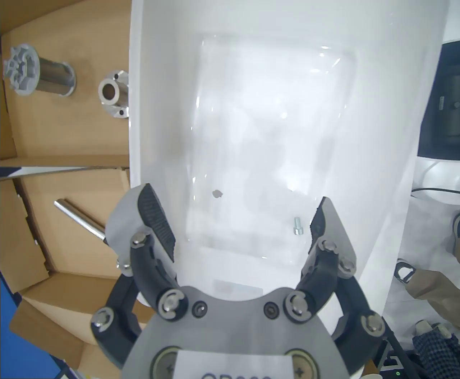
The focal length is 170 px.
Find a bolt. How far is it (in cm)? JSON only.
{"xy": [297, 226], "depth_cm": 22.6}
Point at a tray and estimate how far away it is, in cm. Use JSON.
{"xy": [162, 71], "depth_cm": 14.6}
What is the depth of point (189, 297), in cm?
6.3
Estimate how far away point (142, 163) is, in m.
0.137
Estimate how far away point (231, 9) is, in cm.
16.6
